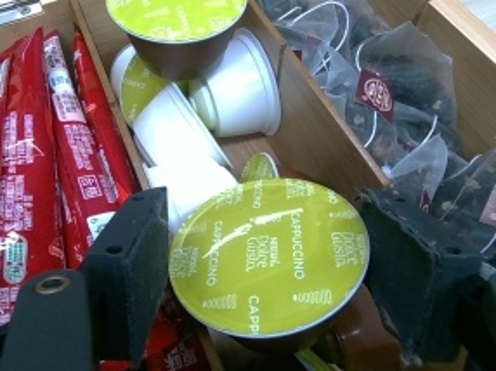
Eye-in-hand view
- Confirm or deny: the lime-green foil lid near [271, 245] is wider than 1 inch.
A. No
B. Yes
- B.
